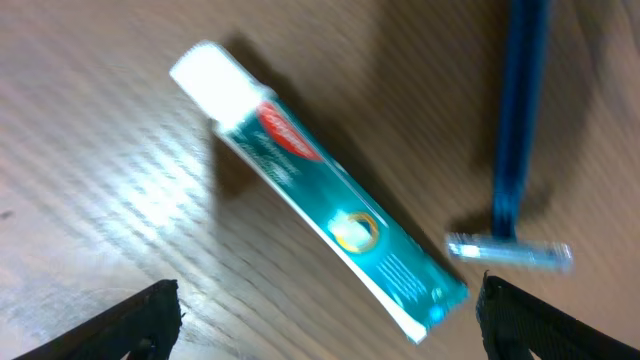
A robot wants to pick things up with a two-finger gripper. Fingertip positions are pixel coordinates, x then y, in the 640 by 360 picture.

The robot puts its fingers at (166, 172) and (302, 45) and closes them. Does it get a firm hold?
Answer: No

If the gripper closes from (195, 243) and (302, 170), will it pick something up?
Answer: No

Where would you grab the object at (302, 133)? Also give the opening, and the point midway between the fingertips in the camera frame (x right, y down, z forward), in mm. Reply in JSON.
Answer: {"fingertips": [[295, 243], [389, 169]], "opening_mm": 47, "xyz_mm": [7, 10, 128]}

